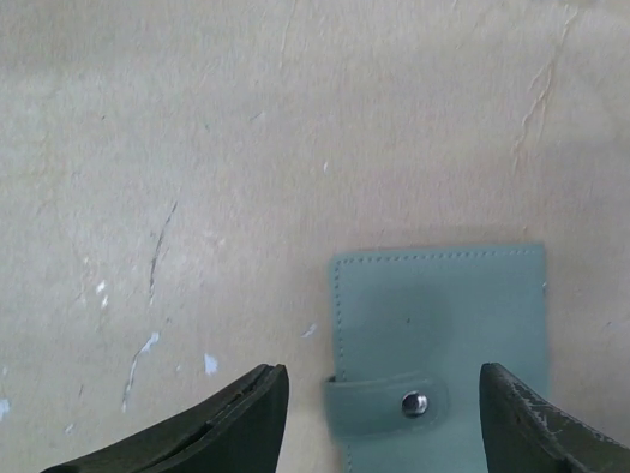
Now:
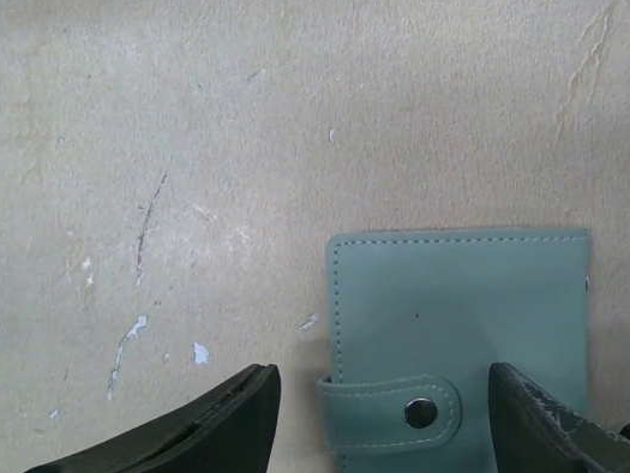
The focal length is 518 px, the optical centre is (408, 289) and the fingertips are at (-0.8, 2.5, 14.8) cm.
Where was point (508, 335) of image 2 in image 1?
[483, 335]
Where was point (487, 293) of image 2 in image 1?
[466, 300]
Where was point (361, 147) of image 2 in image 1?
[352, 178]
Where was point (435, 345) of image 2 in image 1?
[424, 345]
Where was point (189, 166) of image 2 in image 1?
[197, 196]
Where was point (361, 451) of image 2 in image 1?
[364, 440]
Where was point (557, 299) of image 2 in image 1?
[521, 304]
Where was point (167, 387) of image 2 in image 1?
[179, 396]
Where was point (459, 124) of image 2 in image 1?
[434, 157]
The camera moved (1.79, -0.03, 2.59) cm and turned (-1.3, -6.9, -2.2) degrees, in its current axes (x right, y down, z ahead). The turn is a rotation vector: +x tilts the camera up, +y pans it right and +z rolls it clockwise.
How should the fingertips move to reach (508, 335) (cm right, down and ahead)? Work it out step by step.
In image 1: (483, 335)
Lens distortion: small
With the camera's turn undone = (483, 335) rotated by (1.3, 6.9, 2.2) degrees = (546, 328)
Disparity in x = 546 − 508 = 38 px
Pixels from centre = 546 − 408 = 138 px
Depth = (focal length × move right − pixels from centre × move ahead) ÷ disparity = (518 × 1.79 − 138 × 2.59) ÷ 38 = (927.22 − 357.42) ÷ 38 = 569.8 ÷ 38 = 15.0 cm
Right of the camera = (x − centre x) × depth ÷ focal length = (508 − 408) × 15.0 ÷ 518 = 2.9 cm
Down from the camera = (y − centre y) × depth ÷ focal length = (335 − 289) × 15.0 ÷ 518 = 1.3 cm
From the fingertips = (right, down, depth) − fingertips = (2.9, 1.3, 15.0) − (-0.8, 2.5, 14.8) = (3.7, -1.2, 0.2) cm
Between the fingers? maybe
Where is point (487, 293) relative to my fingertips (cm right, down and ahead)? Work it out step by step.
In image 1: (466, 300)
Lens distortion: small
With the camera's turn undone = (466, 300) rotated by (1.3, 6.9, 2.2) degrees = (530, 292)
Disparity in x = 530 − 487 = 43 px
Pixels from centre = 530 − 408 = 122 px
Depth = (focal length × move right − pixels from centre × move ahead) ÷ disparity = (518 × 1.79 − 122 × 2.59) ÷ 43 = (927.22 − 315.98) ÷ 43 = 611.24 ÷ 43 = 14.2 cm
Right of the camera = (x − centre x) × depth ÷ focal length = (487 − 408) × 14.2 ÷ 518 = 2.2 cm
Down from the camera = (y − centre y) × depth ÷ focal length = (293 − 289) × 14.2 ÷ 518 = 0.1 cm
From the fingertips = (right, down, depth) − fingertips = (2.2, 0.1, 14.2) − (-0.8, 2.5, 14.8) = (3.0, -2.4, -0.6) cm
Between the fingers? no
